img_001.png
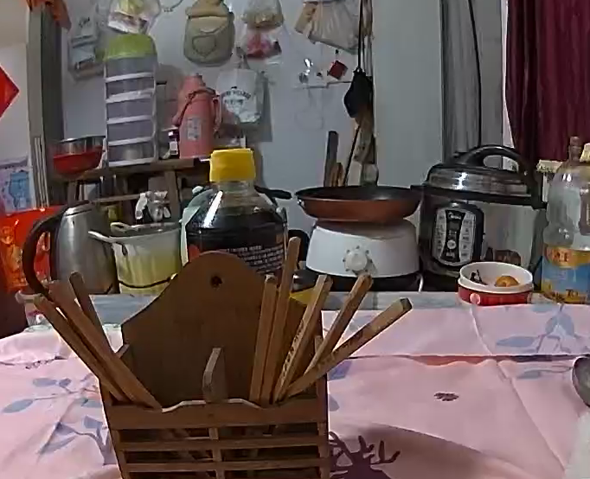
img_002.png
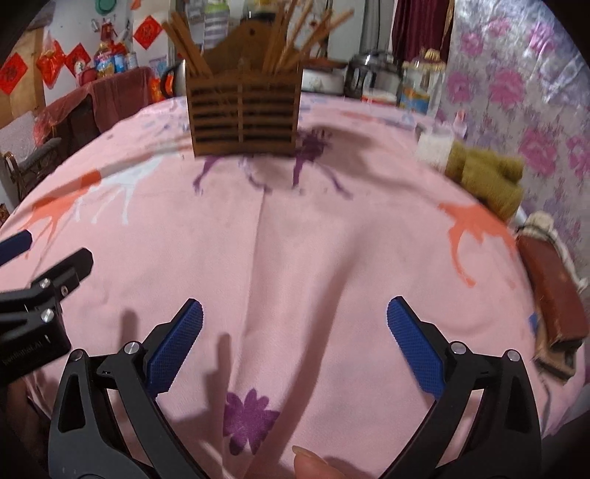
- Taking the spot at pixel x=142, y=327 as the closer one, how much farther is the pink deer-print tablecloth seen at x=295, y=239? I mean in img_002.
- 6.3 centimetres.
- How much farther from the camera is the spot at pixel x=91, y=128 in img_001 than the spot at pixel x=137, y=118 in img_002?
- 209.7 centimetres.
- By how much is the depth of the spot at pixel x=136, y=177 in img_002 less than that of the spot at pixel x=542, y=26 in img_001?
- 77.0 centimetres.
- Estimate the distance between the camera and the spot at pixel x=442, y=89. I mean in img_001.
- 228.3 centimetres.
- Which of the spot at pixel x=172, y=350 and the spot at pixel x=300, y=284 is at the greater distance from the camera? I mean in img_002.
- The spot at pixel x=300, y=284.
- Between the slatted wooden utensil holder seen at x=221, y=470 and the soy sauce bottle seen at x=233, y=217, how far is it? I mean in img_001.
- 17.4 centimetres.
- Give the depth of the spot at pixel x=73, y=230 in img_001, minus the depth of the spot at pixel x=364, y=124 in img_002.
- 63.4 centimetres.
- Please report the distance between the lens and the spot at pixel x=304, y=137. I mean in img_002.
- 34.6 centimetres.
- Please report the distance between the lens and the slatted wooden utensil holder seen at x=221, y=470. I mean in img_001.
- 31.9 centimetres.
